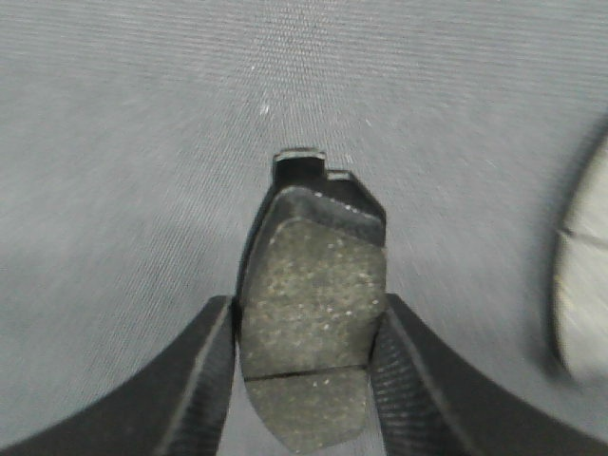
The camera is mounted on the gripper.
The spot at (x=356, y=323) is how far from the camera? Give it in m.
0.116
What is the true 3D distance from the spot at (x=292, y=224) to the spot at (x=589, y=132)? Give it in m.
0.141
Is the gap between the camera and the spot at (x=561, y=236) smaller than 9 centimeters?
No.
